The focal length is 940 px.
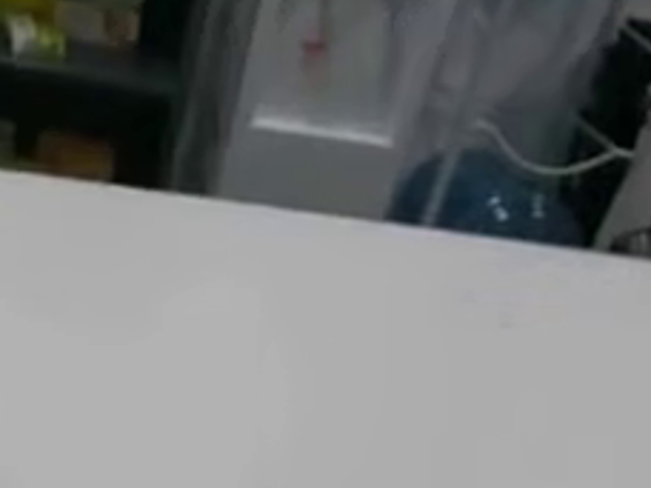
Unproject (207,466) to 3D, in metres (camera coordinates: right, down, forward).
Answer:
(-0.040, 0.075, 0.308)

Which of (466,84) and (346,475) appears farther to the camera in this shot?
(466,84)

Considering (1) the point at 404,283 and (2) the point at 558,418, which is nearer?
(2) the point at 558,418

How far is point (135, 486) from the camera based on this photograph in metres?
0.291

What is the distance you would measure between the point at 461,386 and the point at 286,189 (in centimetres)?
120.3

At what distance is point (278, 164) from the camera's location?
1.553 m

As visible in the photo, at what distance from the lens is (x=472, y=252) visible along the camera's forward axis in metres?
0.501

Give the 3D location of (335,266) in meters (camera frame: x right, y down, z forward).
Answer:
(0.003, 0.012, 0.451)

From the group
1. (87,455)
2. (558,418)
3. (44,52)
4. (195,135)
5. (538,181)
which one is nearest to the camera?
(87,455)

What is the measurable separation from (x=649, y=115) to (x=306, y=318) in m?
1.473

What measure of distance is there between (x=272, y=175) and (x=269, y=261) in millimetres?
1131

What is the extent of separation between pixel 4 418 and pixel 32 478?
29 mm

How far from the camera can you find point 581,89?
6.572 feet

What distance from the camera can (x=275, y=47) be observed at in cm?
146.8

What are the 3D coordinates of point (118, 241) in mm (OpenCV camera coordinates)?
(-94, -1, 419)

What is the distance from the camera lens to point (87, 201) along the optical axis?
44.3 centimetres

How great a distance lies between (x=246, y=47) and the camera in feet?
4.813

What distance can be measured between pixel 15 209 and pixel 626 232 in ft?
6.033

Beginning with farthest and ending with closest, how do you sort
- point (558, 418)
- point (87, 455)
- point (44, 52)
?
point (44, 52) → point (558, 418) → point (87, 455)

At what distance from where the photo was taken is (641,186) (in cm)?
217.5

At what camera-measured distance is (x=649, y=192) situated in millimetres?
2182

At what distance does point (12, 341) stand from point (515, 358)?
216mm

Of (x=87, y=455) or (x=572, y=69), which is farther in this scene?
(x=572, y=69)
